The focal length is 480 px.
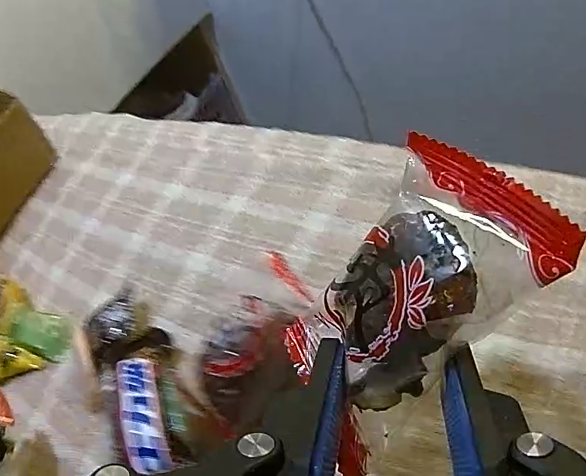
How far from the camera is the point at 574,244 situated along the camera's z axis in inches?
3.16

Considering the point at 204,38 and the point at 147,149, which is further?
the point at 204,38

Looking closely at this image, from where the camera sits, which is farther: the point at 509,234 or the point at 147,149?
the point at 147,149

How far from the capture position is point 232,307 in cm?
21.0

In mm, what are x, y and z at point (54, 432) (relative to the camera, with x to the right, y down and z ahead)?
(-123, 94, 201)

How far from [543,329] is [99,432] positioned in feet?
0.640

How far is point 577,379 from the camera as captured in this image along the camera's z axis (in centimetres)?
14.2

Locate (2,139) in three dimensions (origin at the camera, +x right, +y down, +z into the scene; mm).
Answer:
(-212, -68, 291)

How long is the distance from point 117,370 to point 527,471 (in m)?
0.169

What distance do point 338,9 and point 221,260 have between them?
1.698 ft

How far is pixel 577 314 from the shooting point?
0.508ft

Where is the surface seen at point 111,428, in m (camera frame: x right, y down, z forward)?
(-0.086, 0.084, 0.193)

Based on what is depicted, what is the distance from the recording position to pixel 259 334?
15.9 centimetres

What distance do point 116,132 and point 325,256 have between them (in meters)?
0.210

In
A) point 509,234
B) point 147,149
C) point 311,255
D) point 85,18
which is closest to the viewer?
point 509,234

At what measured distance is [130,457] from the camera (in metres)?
0.159

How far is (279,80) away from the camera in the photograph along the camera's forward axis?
0.790 meters

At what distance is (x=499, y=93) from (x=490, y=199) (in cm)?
58.4

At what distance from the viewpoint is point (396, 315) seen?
99 millimetres

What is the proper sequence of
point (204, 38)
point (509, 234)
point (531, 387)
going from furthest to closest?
point (204, 38), point (531, 387), point (509, 234)

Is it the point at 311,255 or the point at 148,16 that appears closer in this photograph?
the point at 311,255

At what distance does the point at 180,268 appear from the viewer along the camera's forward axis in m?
0.234

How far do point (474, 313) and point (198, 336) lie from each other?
0.144m
